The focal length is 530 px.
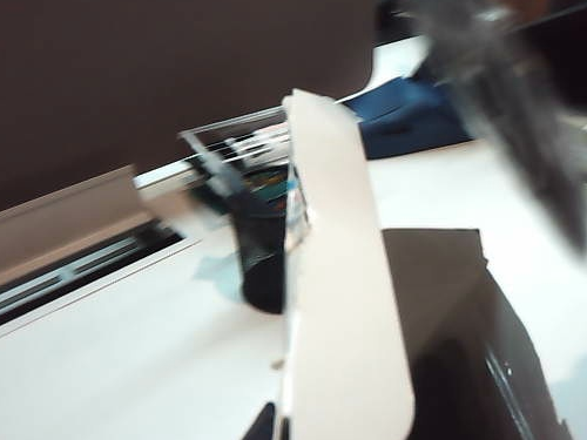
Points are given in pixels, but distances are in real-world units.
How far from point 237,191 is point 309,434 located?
14.33 inches

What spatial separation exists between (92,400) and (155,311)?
9.4 centimetres

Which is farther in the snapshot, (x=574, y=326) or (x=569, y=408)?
(x=574, y=326)

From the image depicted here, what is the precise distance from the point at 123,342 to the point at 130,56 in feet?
1.007

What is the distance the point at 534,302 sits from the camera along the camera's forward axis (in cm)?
43.0

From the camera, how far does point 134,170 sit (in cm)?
60.4

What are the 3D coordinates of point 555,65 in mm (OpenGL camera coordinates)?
(85, 50, -166)

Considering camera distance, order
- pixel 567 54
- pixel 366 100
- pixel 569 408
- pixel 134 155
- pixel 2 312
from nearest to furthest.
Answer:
pixel 567 54, pixel 569 408, pixel 2 312, pixel 134 155, pixel 366 100

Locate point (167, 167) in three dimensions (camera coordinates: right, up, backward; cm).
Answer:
(-16.2, 6.9, -70.4)

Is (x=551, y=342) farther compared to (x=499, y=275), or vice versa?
(x=499, y=275)

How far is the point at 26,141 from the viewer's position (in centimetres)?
55.6

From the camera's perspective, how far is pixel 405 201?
58.3 cm

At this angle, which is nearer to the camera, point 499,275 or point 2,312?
point 499,275

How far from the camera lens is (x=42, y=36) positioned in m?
0.525

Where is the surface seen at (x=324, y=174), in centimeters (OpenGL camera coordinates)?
(0.7, 1.1, -12.5)

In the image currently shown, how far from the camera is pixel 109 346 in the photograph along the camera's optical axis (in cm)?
44.6

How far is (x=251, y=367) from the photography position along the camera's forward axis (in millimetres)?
408

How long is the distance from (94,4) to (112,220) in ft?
0.727

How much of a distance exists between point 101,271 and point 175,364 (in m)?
0.161

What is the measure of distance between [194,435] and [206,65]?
1.412ft

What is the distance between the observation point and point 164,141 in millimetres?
652

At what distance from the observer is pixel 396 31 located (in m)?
1.195

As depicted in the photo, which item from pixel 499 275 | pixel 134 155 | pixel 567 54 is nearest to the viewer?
pixel 567 54
